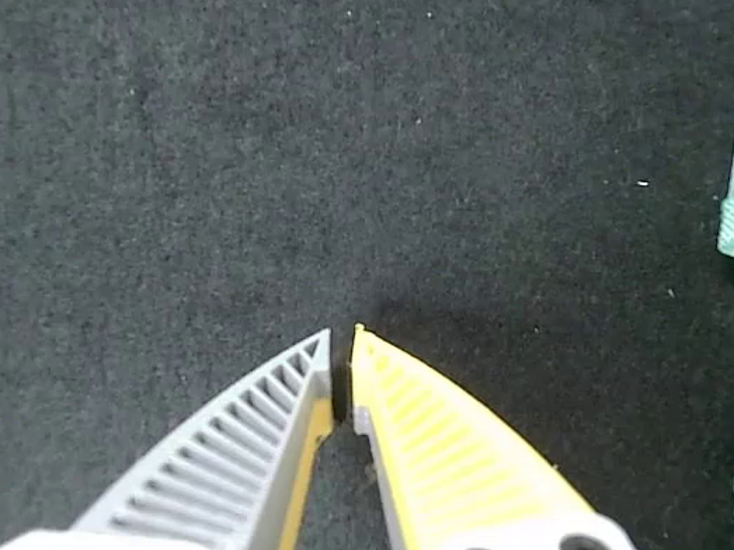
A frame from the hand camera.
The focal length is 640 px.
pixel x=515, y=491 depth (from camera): 0.08 meters
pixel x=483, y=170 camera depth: 0.14 meters
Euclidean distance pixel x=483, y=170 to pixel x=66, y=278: 0.10 meters
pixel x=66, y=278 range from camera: 0.14 meters
